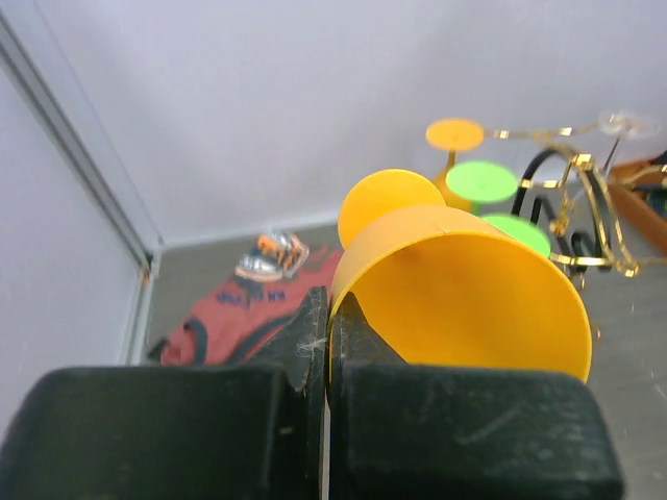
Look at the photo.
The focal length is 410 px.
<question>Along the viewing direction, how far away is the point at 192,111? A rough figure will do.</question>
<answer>0.64 meters.</answer>
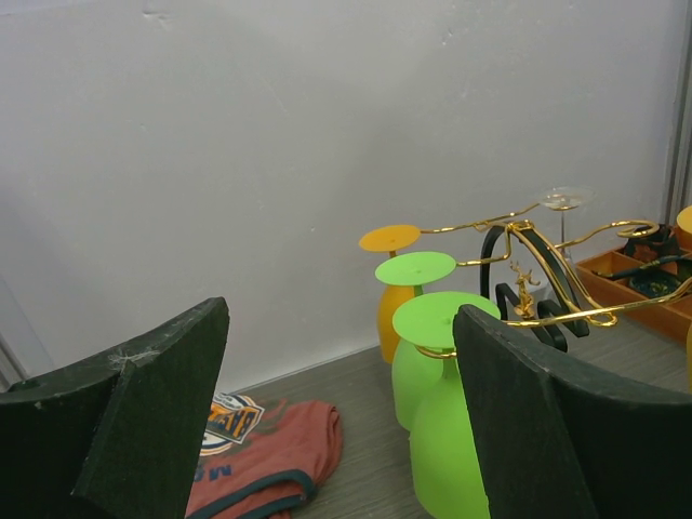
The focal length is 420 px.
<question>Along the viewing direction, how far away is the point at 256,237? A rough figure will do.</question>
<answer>0.65 meters.</answer>
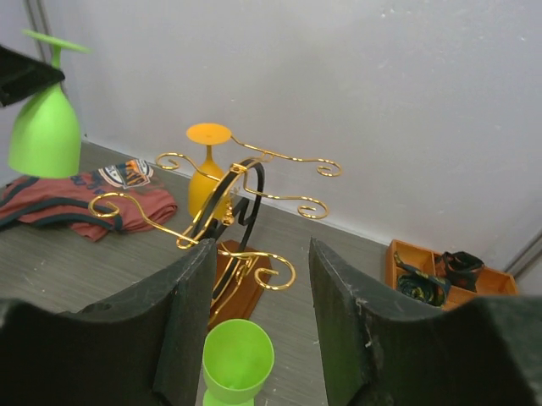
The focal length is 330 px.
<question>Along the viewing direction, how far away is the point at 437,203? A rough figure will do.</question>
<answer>0.72 meters.</answer>
